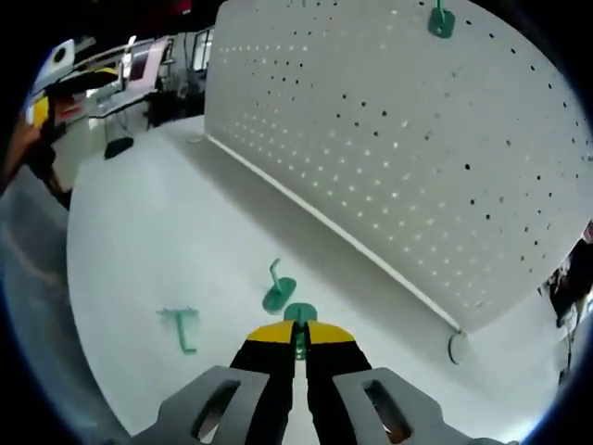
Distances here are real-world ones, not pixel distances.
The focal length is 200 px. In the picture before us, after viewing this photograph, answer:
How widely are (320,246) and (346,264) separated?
0.044 meters

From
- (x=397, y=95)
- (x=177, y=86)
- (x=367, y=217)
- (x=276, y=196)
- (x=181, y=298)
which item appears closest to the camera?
(x=397, y=95)

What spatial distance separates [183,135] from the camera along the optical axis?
0.429 m

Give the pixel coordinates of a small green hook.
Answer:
(298, 320)

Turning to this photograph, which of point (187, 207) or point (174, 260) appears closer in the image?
point (174, 260)

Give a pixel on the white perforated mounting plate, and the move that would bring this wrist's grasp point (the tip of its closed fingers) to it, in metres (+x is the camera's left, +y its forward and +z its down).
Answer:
[398, 158], offset (-0.095, 0.054, -0.132)

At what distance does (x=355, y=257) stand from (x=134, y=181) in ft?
1.373

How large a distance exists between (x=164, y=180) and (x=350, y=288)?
356mm

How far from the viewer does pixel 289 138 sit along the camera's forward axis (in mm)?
268

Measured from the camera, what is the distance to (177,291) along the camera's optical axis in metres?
0.174

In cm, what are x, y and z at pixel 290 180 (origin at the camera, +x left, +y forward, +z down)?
(1.5, 30.8, -7.8)

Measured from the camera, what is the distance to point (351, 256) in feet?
0.867

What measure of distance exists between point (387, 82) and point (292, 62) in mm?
136

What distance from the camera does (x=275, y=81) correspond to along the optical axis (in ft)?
0.751

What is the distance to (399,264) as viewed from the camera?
241 millimetres

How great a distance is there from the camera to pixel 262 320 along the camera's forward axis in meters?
0.180

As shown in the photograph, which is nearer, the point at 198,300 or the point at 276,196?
the point at 198,300

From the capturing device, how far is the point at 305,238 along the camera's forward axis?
26.8 centimetres

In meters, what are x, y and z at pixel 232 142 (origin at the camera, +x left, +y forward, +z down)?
(0.142, 0.366, -0.182)

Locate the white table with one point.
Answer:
(139,241)
